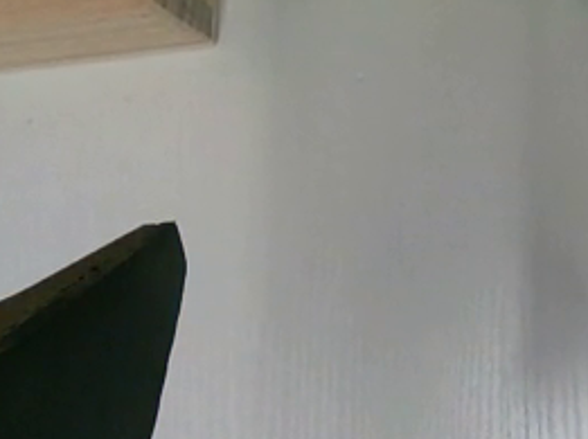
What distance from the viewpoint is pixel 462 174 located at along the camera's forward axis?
0.358 m

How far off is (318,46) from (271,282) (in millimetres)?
107

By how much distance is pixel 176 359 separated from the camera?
0.403m

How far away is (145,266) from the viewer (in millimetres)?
136

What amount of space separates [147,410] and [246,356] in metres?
0.252

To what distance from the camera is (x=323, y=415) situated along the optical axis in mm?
370

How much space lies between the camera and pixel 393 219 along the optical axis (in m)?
0.368

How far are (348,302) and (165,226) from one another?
0.234 m

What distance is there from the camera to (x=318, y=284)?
379 millimetres

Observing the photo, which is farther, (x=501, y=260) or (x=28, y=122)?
(x=28, y=122)

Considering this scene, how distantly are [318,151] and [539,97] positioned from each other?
0.324 feet

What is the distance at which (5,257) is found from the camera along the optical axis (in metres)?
0.452

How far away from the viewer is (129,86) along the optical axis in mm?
434

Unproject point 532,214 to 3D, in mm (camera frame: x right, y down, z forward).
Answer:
(96, -4, 343)

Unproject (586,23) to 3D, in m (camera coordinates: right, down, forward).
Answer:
(0.119, -0.082, 0.343)

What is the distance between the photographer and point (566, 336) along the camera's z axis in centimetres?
33.1

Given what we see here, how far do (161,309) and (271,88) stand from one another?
0.269 meters

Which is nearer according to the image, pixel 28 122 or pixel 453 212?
pixel 453 212

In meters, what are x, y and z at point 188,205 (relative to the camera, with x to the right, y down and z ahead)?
(-0.047, -0.009, 0.412)

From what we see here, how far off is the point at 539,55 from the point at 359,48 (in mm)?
80
